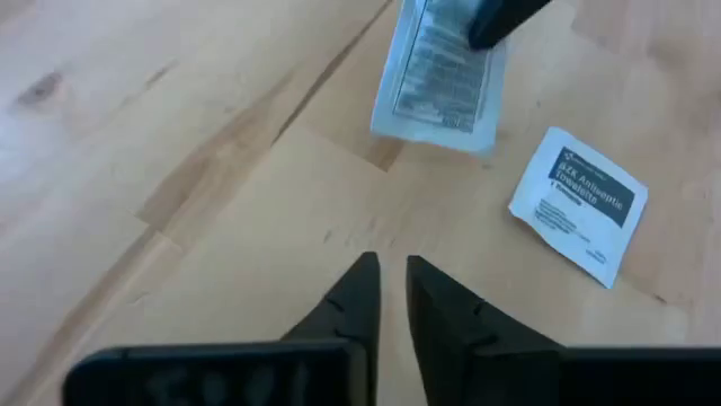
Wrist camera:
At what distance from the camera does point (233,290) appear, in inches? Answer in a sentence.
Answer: Measured from the camera, point (233,290) is 4.7 in away.
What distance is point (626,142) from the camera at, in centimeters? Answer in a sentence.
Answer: Point (626,142) has a depth from the camera of 17.1 cm.
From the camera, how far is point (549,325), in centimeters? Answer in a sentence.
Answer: In camera coordinates, point (549,325) has a depth of 13.1 cm.
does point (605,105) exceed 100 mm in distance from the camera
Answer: yes
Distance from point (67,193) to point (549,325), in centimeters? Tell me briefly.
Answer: Straight-line distance, point (549,325) to point (67,193): 17.5 cm.
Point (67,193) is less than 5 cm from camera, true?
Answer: no
